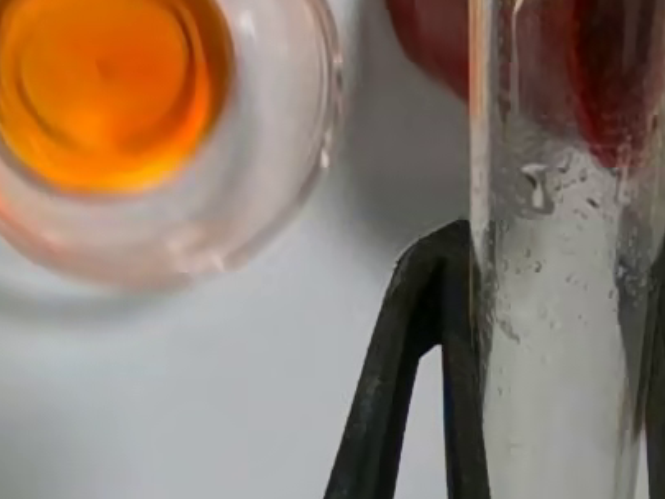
Q1. How far away from the viewer does the container @ (x=114, y=66) sit? [millimeters] Digits only.
A1. 273

Q2. Estimate how far from the lens point (x=128, y=158) is. [millimeters] Digits only.
A2. 281

Q3. what is distance of point (x=173, y=184) to the camera
[millimeters] Digits only.
A3. 288

Q4. Tell me the distance between the camera and point (x=69, y=483). [millimeters] Digits only.
A4. 298

